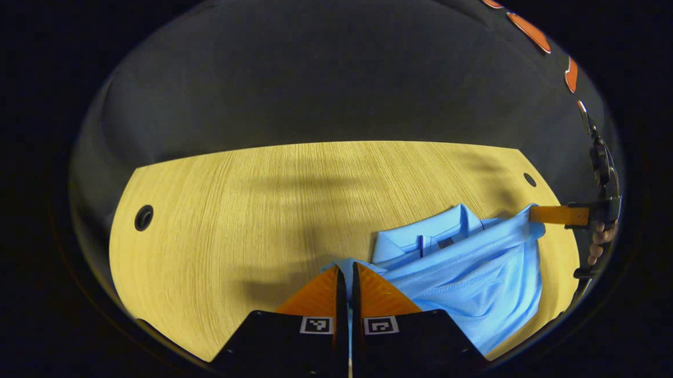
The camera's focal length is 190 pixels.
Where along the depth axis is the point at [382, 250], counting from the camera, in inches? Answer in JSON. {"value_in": 7.9}
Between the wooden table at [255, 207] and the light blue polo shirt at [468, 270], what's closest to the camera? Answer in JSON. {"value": "light blue polo shirt"}
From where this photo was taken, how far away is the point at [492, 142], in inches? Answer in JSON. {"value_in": 13.2}
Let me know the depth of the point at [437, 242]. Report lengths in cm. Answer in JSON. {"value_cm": 20.3}
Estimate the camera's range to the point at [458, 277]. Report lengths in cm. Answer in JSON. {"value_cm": 15.2}
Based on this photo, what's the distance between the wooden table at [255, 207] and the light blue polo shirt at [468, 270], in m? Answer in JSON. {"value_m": 0.292}
